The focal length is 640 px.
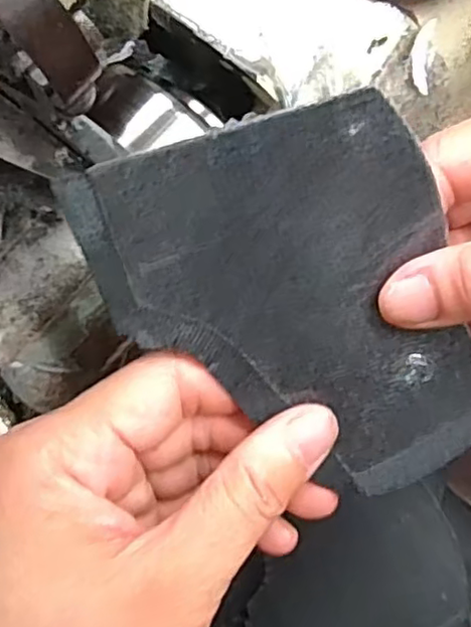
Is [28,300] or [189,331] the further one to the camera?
[28,300]

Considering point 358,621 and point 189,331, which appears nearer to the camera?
point 189,331

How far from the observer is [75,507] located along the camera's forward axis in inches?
6.32

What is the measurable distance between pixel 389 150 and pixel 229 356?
0.069m

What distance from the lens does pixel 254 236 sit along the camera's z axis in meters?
0.166

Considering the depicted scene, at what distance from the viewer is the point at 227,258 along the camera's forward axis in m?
0.167

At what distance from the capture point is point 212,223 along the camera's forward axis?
0.541 feet

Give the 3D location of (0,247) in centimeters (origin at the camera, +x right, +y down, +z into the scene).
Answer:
(-7.5, -2.2, 21.4)

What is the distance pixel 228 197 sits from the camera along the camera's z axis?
163 millimetres

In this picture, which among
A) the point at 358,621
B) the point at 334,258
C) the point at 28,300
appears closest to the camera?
the point at 334,258

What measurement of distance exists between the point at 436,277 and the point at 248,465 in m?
0.067

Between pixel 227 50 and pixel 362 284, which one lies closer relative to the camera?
pixel 362 284

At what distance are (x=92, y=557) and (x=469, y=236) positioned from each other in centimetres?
13.5

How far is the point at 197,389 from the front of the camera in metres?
0.176

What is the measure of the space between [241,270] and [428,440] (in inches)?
2.94

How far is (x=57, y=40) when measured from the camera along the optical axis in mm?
134

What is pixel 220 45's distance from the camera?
225mm

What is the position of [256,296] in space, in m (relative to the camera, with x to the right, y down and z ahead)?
(0.006, -0.005, 0.170)

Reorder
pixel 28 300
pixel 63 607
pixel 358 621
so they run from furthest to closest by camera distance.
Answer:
1. pixel 358 621
2. pixel 28 300
3. pixel 63 607

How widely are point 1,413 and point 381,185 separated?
14.3 cm

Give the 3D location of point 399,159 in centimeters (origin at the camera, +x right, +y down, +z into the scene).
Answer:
(4.3, -4.0, 16.2)

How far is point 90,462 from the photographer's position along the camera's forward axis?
164mm

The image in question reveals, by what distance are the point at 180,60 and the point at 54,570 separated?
0.191 m
